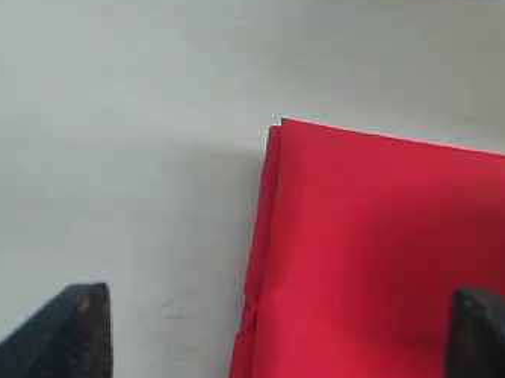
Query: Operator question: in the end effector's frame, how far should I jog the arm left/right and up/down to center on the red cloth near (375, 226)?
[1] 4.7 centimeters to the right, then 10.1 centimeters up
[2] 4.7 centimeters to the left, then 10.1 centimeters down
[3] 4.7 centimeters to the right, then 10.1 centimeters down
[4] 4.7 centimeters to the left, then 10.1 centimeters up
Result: 3
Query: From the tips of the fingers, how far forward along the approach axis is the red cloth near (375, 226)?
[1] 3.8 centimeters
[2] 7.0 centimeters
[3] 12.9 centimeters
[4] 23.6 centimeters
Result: 4
